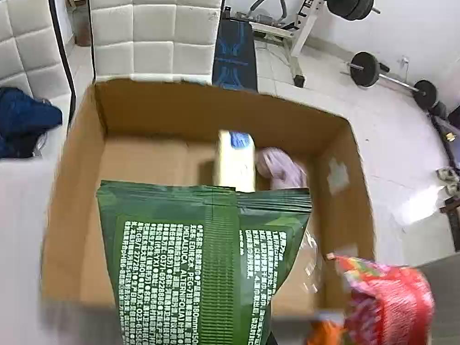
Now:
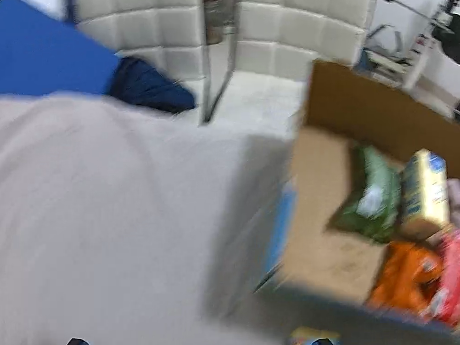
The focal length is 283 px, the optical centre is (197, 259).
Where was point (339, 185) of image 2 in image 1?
hidden
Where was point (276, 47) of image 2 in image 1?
[133, 44]
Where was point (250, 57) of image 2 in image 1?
[110, 60]
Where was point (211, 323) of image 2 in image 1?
[50, 332]
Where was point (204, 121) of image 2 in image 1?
[70, 135]
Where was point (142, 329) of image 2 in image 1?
out of view
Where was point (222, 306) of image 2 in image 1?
[55, 317]
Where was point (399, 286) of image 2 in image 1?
hidden
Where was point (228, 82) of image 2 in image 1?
hidden
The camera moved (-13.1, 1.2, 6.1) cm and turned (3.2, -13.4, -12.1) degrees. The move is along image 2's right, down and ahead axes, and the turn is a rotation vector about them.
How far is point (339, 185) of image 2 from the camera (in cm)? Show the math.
Match in image 1: hidden, so can't triangulate
Depth by eye ≈ 28.9 cm
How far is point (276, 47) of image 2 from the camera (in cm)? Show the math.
Match in image 1: (133, 44)
Lens distortion: too large to triangulate
Depth by eye ≈ 63.3 cm
